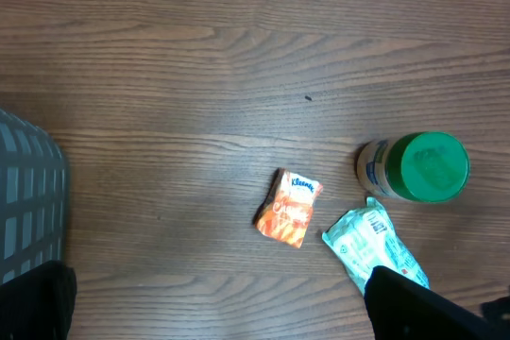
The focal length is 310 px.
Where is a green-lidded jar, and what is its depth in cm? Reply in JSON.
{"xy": [413, 166], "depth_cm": 27.6}
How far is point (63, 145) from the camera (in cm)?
34.6
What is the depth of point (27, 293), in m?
0.077
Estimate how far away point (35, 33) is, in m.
0.343
